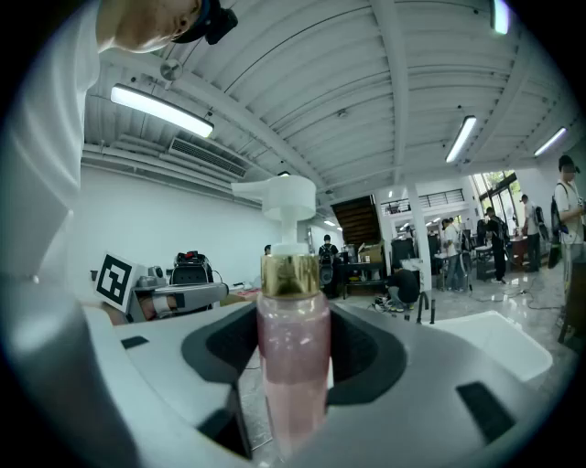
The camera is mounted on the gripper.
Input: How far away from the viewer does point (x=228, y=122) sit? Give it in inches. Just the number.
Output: 56.3
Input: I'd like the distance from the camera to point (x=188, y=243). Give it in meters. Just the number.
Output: 2.056
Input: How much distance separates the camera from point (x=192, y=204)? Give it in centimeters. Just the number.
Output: 219.0
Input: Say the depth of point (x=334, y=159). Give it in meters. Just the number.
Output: 2.459
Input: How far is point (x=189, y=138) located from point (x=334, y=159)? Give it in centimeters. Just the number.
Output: 253.3
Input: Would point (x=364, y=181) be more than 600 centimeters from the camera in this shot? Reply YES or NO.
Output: NO.
